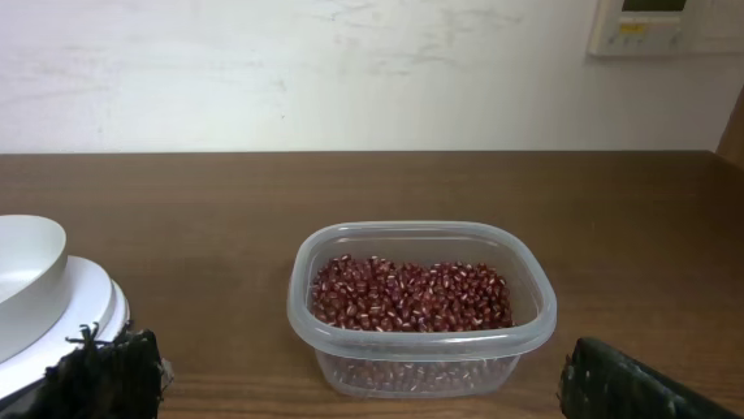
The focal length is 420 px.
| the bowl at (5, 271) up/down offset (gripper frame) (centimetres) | down by 10.3 |
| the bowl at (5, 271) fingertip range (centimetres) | 33.8 |
